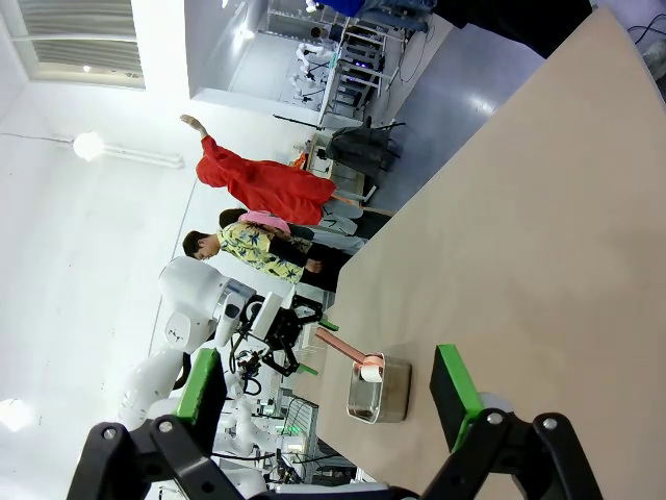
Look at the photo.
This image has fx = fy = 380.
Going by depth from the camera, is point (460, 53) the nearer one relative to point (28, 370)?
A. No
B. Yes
B.
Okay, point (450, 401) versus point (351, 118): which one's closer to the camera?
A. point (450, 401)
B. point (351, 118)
A.
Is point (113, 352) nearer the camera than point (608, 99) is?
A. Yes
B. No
B.
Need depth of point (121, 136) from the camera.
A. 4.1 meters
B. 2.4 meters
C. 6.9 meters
A.
